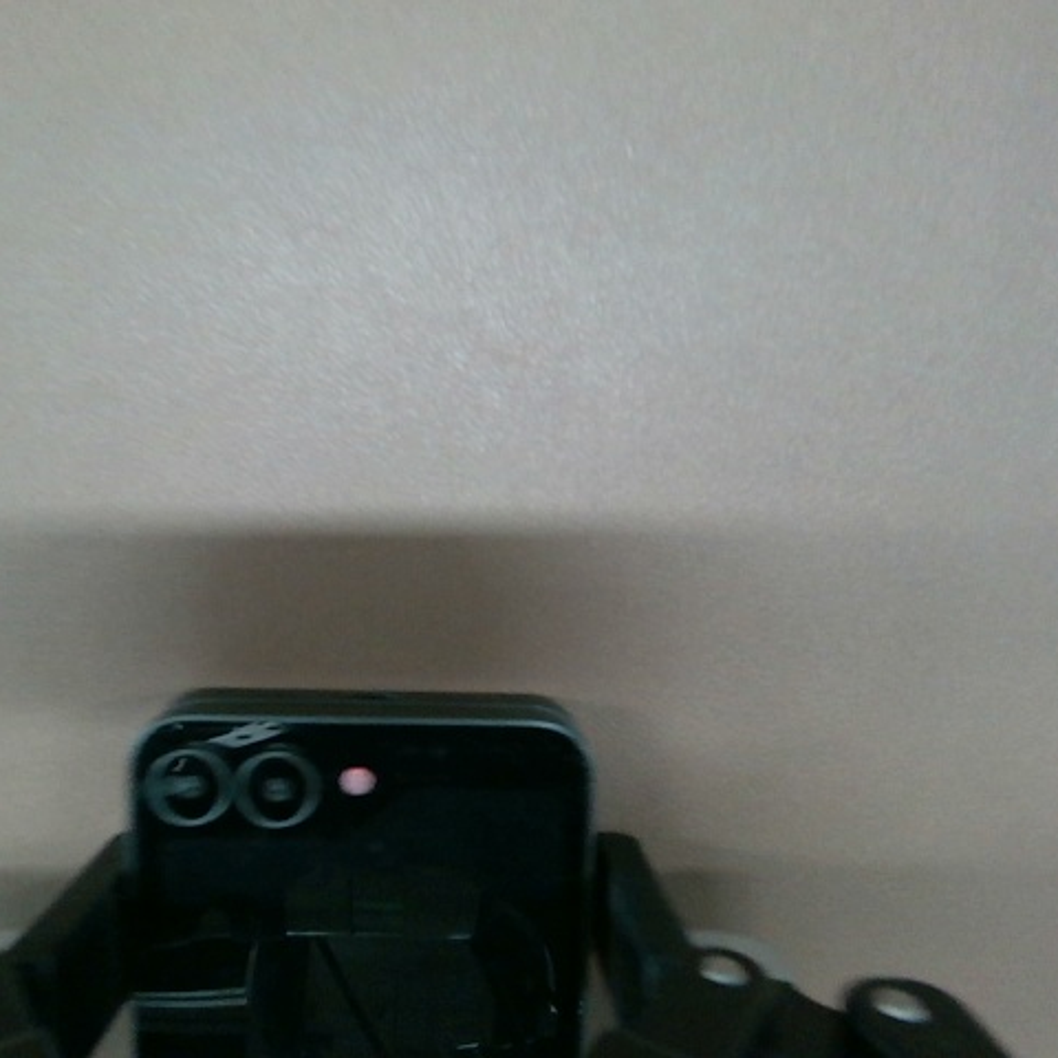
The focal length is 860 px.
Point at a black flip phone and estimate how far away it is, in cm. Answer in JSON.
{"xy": [360, 869], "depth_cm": 12.8}
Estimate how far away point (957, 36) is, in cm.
13.2
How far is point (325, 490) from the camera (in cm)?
13.9
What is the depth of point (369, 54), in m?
0.131
